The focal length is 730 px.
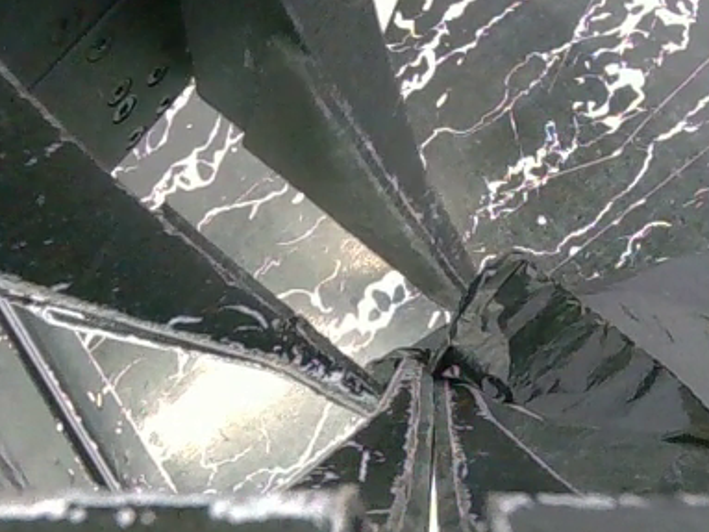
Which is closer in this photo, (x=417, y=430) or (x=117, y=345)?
(x=417, y=430)

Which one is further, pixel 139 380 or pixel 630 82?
pixel 139 380

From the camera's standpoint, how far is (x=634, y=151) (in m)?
0.422

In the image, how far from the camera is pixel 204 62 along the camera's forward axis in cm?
12.9

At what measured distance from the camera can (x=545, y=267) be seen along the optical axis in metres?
0.429

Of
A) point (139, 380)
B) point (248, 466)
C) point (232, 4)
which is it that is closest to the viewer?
point (232, 4)

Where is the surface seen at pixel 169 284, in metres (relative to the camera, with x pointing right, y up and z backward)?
(-0.025, -0.003, -0.104)

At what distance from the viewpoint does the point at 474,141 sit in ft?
1.489

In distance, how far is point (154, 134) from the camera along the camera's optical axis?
526 millimetres

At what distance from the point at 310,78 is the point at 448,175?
353 mm

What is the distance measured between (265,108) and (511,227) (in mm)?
333

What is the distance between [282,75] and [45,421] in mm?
464

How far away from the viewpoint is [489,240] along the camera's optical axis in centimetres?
44.1

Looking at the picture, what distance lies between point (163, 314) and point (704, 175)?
0.386 meters

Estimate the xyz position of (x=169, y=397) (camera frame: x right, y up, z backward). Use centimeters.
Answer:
(-11.9, -8.6, -48.9)

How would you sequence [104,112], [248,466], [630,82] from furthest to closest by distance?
1. [248,466]
2. [630,82]
3. [104,112]

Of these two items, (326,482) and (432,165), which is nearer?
(326,482)

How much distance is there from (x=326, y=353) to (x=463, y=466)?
46 mm

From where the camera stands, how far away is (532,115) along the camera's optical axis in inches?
17.53

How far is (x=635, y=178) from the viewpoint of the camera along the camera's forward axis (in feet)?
1.376

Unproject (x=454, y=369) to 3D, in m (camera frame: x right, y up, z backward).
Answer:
(0.018, -0.019, -0.131)

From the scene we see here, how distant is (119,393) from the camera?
0.502 metres

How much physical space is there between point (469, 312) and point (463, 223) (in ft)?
1.070
